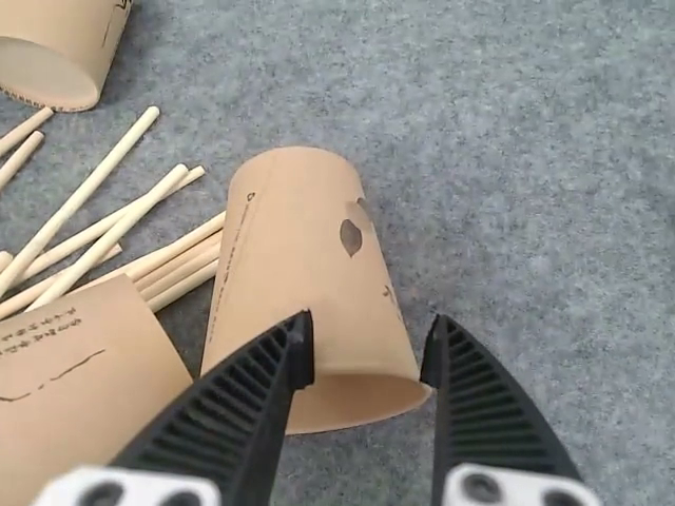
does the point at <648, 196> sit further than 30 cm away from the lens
No
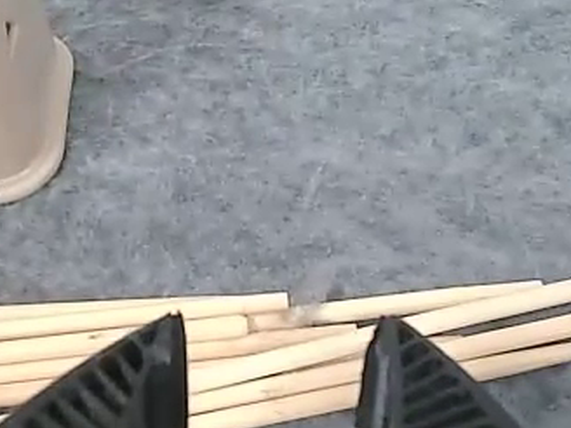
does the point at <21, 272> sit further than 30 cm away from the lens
No
